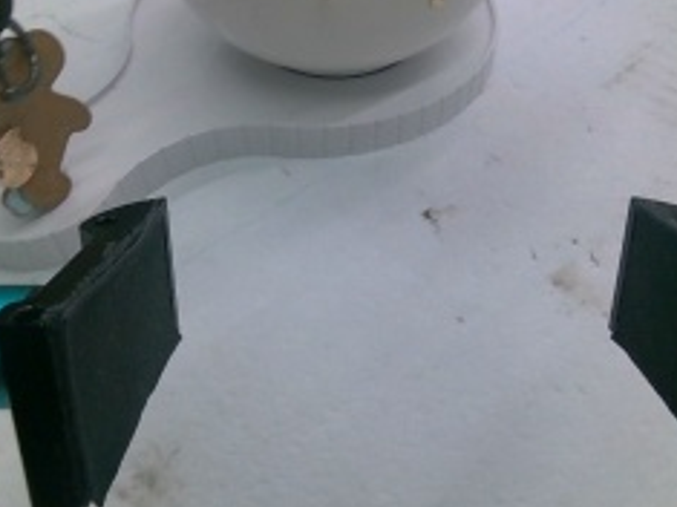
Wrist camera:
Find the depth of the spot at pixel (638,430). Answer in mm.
It's roughly 178 mm from the lens.
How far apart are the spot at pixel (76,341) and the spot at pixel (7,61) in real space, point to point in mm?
roughly 128 mm
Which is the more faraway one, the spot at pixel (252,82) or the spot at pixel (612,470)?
The spot at pixel (252,82) is the more distant one.
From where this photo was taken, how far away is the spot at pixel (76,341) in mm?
I'd say 73 mm.
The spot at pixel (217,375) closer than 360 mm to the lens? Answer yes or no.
yes
